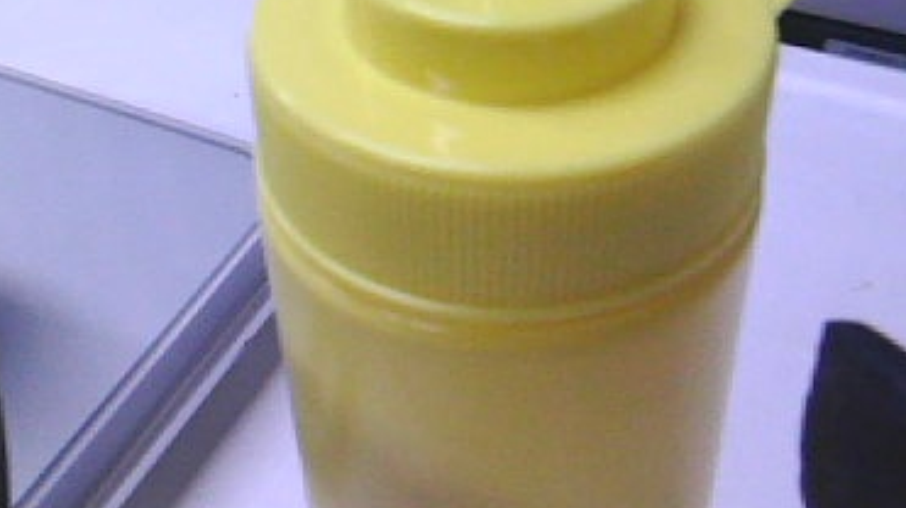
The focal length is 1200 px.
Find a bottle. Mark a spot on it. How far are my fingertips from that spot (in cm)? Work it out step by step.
Where the fingertips would meet: pixel (433, 419), depth: about 11.7 cm
Bottle: pixel (509, 267), depth: about 12.9 cm
Ahead = object depth - fingertip depth = 12.9 - 11.7 = 1.2 cm
Right of the fingertips: about 0.8 cm
Down from the fingertips: about -1.3 cm
Total distance = sqrt(ahead^2 + right^2 + down^2) = sqrt(1.2^2 + 0.8^2 + (-1.3)^2) = 1.9 cm
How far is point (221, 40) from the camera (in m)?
0.42
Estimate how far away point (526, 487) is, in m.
0.15
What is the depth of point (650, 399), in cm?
14.8
